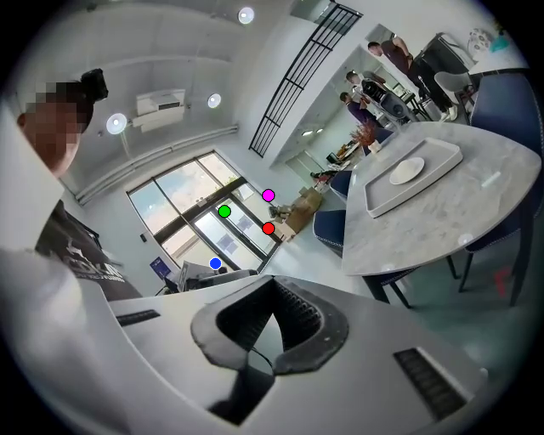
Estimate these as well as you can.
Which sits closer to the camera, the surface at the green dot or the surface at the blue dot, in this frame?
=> surface at the blue dot
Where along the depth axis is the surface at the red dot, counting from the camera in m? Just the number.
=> 4.41
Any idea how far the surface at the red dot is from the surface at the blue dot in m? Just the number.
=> 2.04
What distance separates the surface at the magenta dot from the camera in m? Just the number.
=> 4.80
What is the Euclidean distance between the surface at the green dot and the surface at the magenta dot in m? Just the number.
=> 1.72
